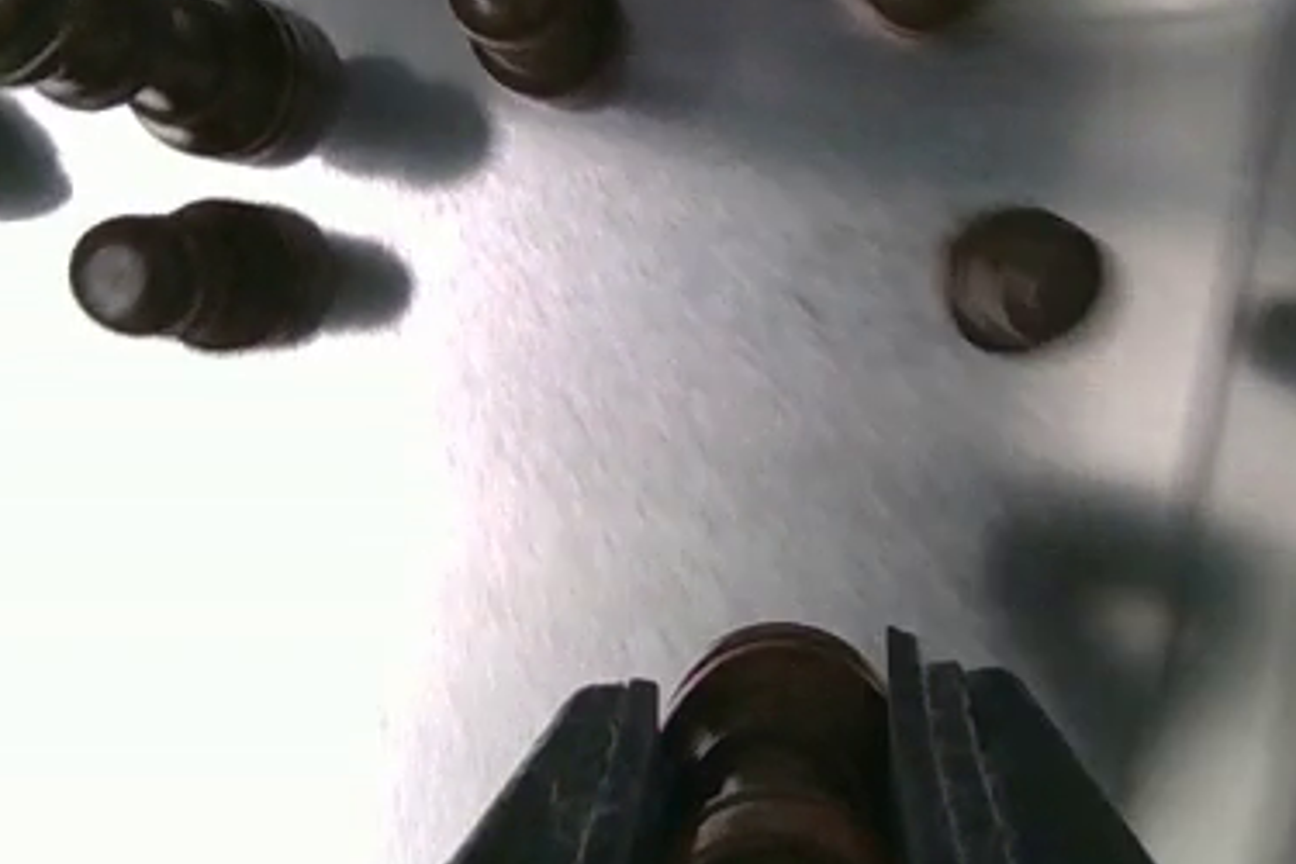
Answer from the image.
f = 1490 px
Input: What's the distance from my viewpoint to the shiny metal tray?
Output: 15.4 cm.
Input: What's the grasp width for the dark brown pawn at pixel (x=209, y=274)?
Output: 1.4 cm.
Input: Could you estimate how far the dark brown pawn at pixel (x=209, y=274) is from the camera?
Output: 13.0 cm.
